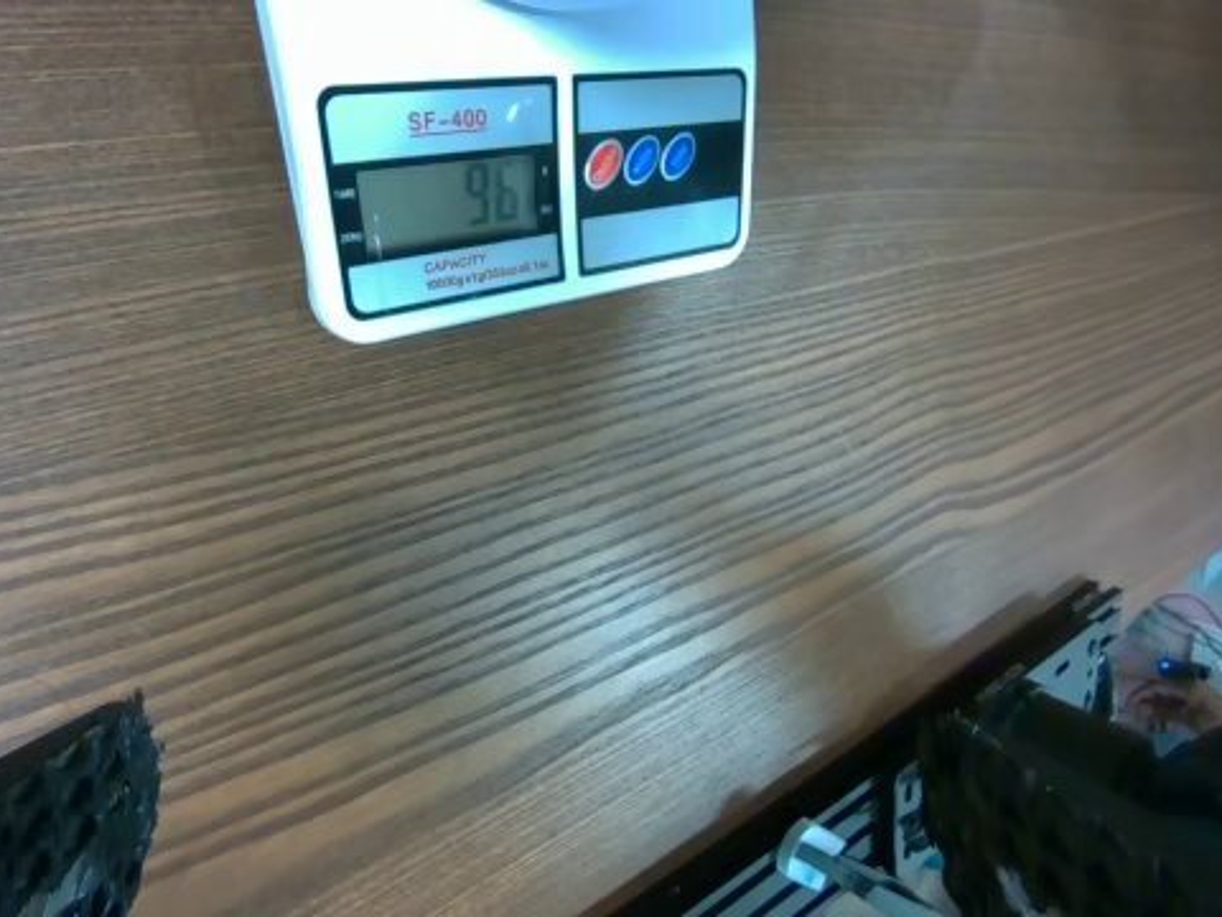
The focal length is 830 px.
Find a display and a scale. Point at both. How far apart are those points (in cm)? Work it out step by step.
Display: pixel (436, 205), depth ≈ 21.2 cm
Scale: pixel (520, 136), depth ≈ 22.0 cm
Offset across the image ≈ 3.0 cm
Depth offset = 22.0 - 21.2 = 0.8 cm
Straight-line distance = sqrt(offset across the image^2 + depth offset^2) = sqrt(3.0^2 + 0.8^2) = 3.1 cm
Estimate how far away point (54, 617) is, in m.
0.20
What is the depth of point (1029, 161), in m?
0.39
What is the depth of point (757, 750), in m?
0.36
